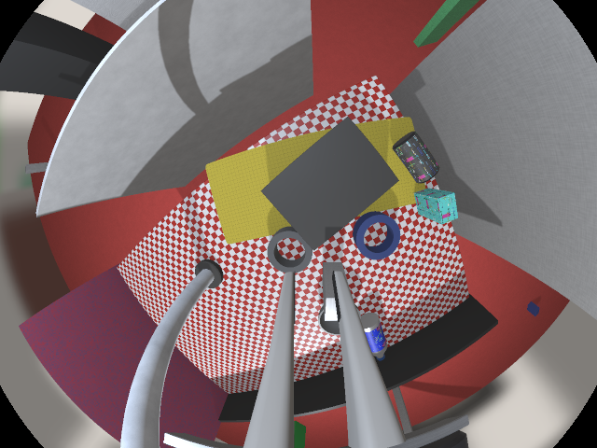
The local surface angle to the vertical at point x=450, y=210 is 90 deg.
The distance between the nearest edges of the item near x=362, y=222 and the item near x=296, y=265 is 10.6 cm.
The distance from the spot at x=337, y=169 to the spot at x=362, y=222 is 14.5 cm.
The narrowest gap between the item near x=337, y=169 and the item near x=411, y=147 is 5.3 cm.
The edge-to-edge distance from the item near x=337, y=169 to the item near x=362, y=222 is 3.3 cm.
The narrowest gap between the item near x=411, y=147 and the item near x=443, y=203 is 2.6 cm.
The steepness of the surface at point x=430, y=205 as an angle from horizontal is 90 deg.
